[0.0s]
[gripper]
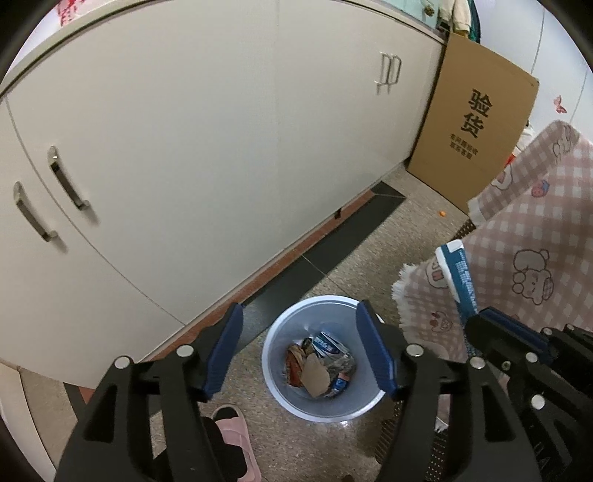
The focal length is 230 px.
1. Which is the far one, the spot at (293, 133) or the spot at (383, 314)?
spot at (383, 314)
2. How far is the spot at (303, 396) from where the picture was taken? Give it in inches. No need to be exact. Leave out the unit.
20
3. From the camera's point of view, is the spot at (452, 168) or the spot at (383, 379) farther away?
spot at (452, 168)
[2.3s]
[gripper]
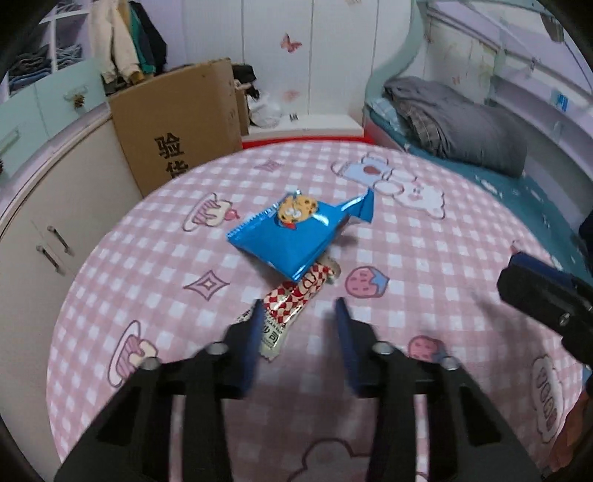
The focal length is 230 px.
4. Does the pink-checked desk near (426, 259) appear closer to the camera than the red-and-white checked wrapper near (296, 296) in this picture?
Nope
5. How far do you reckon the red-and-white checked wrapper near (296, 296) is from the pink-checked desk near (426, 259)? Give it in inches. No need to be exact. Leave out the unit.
4
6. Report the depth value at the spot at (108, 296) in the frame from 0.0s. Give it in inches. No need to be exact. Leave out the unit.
12
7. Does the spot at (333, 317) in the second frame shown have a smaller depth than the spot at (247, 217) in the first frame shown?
Yep
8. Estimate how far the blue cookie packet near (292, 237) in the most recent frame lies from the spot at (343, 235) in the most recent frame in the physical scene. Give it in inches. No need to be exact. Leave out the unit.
3
